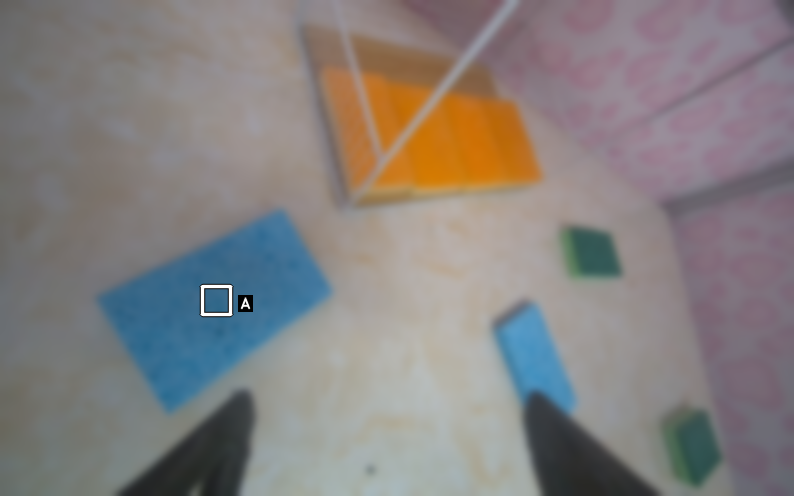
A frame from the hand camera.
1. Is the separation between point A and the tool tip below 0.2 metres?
yes
